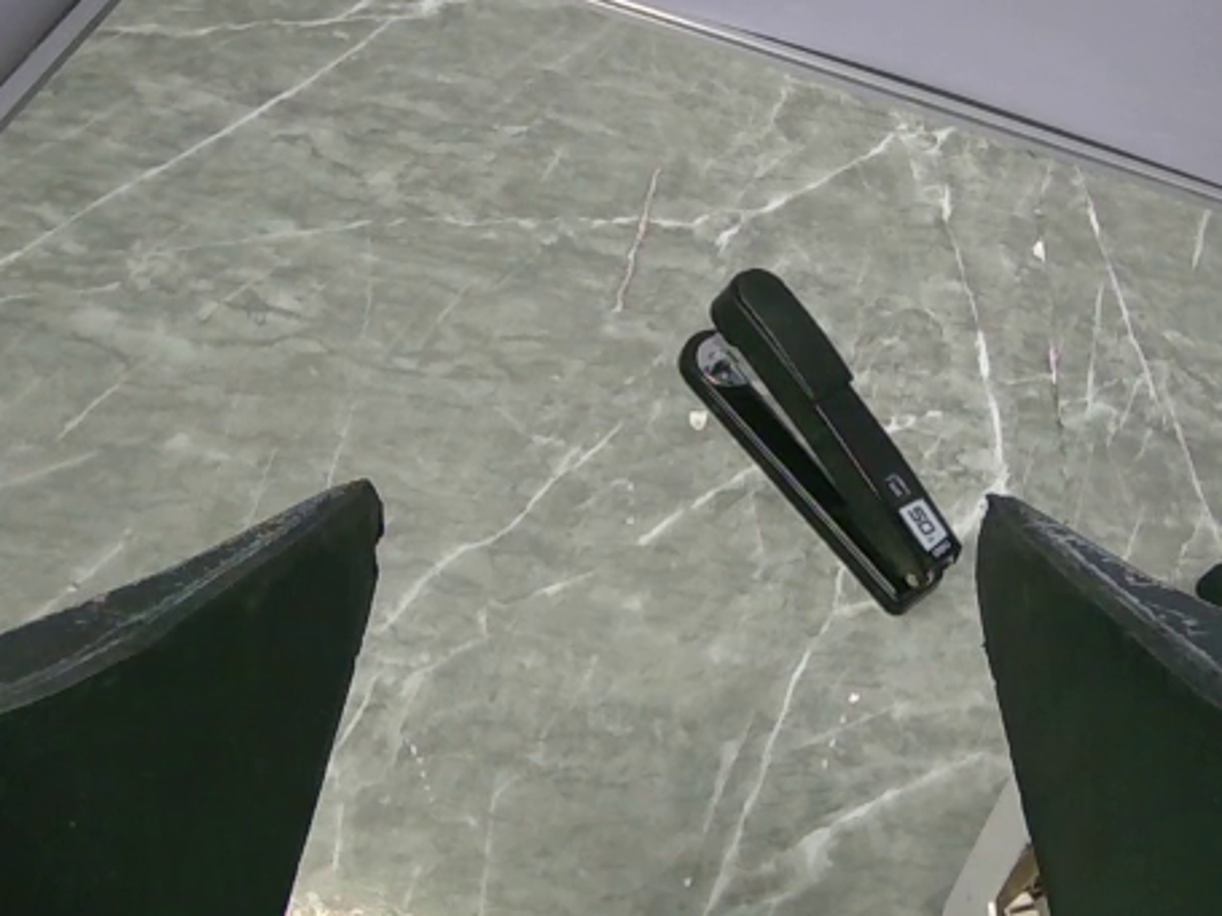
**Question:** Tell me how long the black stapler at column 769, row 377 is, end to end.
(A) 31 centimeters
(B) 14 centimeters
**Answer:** (B)

